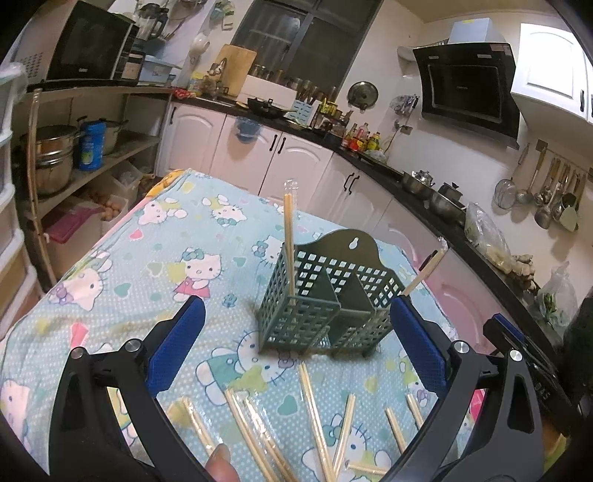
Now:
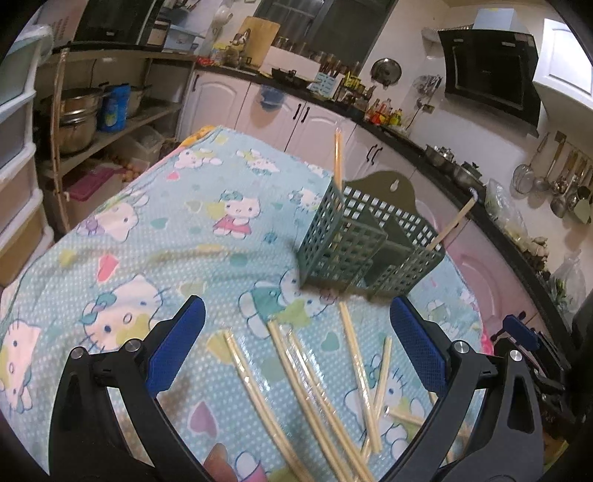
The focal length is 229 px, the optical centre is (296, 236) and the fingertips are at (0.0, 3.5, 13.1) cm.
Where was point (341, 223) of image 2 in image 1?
[288, 299]
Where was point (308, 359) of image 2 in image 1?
[264, 423]
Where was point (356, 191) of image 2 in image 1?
[311, 255]
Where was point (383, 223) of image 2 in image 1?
[341, 285]
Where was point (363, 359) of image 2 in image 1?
[322, 419]
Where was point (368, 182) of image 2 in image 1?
[325, 243]
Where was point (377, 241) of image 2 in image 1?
[331, 310]
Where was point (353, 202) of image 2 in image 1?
[309, 265]
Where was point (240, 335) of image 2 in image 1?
[199, 402]
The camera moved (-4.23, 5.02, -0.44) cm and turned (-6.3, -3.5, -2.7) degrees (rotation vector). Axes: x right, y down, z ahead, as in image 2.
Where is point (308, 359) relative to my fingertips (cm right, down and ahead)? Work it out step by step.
Match in image 1: (264, 423)
Lens distortion: too large to triangulate
Depth by eye ≈ 20.5 cm
Right of the camera ≈ 1.2 cm
Down from the camera ≈ 12.2 cm
Offset = (right, down, depth) - fingertips = (1.2, 12.2, 20.5) - (0.0, 3.5, 13.1) = (1.2, 8.7, 7.4) cm
Would the fingertips close on that exact spot? no
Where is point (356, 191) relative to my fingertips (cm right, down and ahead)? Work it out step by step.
Match in image 1: (311, 255)
Lens distortion: small
Corrected for the turn = (311, 255) rotated by (6.3, 3.5, 2.7) degrees = (325, 231)
Parallax in y = 231 - 191 = 40 px
Pixels from centre = 231 - 236 = -5 px
Depth = (focal length * move down - pixels from centre * move ahead) / parallax = (229 * 5.02 - (-5) * (-0.44)) / 40 = (1149.58 - 2.2) / 40 = 1147.38 / 40 = 28.7 cm
Right of the camera ≈ 7.9 cm
Down from the camera ≈ -5.9 cm
Offset = (right, down, depth) - fingertips = (7.9, -5.9, 28.7) - (0.0, 3.5, 13.1) = (7.9, -9.4, 15.6) cm
Would the fingertips close on that exact spot? no
